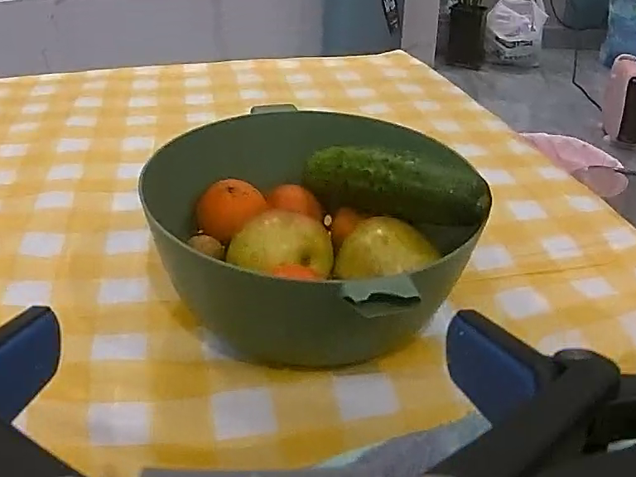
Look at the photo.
A hand reaching in from which edge of the photo is more likely to knock the pink heater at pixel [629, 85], right or left? Right
If the cucumber were spun around to face directly away from the pink heater, which side of the picture would it be facing, right or left? Left
Of the pink heater and the cucumber, is the pink heater the one that isn't nearer the camera? Yes
